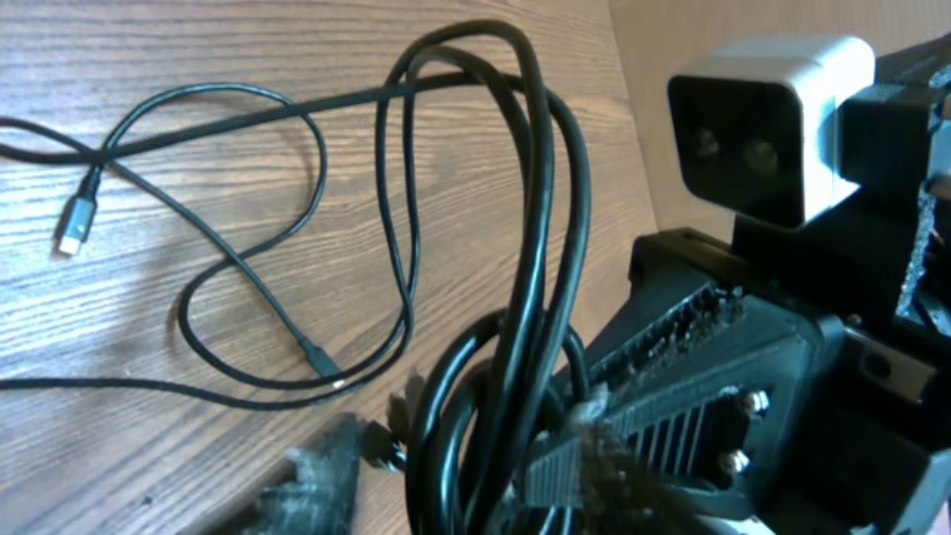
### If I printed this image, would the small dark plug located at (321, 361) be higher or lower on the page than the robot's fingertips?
In the image, the small dark plug located at (321, 361) appears higher than the robot's fingertips.

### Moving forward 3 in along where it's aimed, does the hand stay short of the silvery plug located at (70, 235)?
Yes

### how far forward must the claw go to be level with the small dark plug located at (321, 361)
Looks like 20.1 cm.

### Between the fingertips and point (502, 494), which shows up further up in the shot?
In the shot, the fingertips appear further up.

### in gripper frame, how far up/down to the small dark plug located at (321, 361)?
Move 13.3 cm down.

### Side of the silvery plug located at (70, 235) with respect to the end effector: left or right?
I'd say left.

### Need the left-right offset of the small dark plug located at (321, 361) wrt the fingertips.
Approximately 10.7 cm left.

